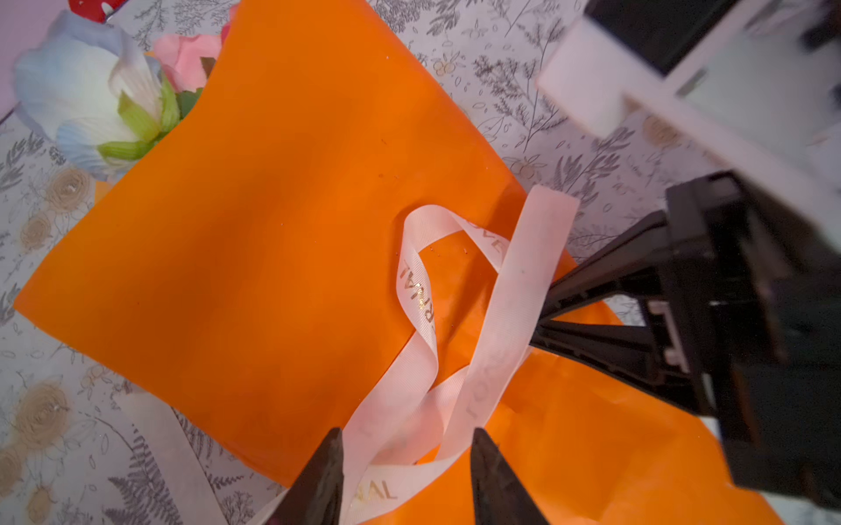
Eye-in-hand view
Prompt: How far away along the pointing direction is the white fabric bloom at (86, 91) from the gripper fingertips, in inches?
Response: About 4.7 in, forward only.

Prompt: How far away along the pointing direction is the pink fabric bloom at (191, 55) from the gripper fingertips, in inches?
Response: About 7.6 in, forward only.

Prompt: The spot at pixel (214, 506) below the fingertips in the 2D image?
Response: Yes.

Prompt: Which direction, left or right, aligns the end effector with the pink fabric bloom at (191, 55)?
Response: Left, I think.

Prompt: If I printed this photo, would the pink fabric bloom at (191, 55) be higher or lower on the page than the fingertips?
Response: The pink fabric bloom at (191, 55) is higher in the photo.

